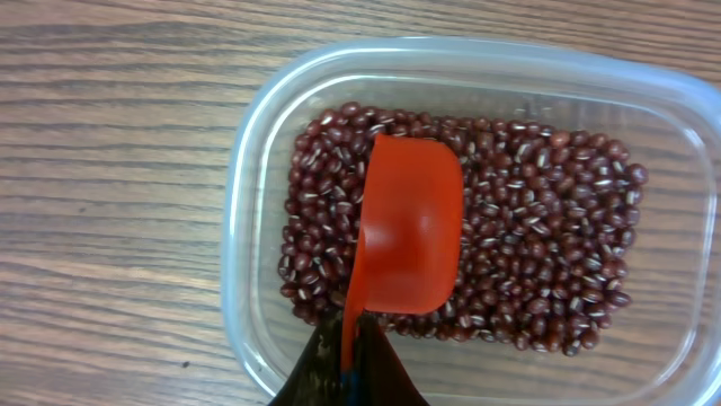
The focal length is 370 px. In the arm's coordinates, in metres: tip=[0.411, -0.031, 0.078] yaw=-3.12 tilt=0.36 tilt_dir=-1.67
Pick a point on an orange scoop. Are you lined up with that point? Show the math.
Orange scoop: pixel (409, 235)
Going straight down, the gripper lands at: (352, 286)
Offset right in the picture ≈ 0.016 m
Offset up in the picture ≈ 0.024 m
Picture right, in the arm's axes = (cos(yaw), sin(yaw)) = (cos(-3.12), sin(-3.12)) = (-1.000, -0.022)
Picture up, in the arm's axes = (-sin(yaw), cos(yaw)) = (0.022, -1.000)
Move = offset right × picture right + offset up × picture up = 0.016 × (-1.000, -0.022) + 0.024 × (0.022, -1.000) = (-0.015, -0.024) m
New position = tip + move = (0.411, -0.031) + (-0.015, -0.024) = (0.396, -0.055) m
Length of the move = √((-0.015)² + (-0.024)²) = 0.028 m
Lined up (within 0.02 m)? 0.028 ≥ 0.02, so no
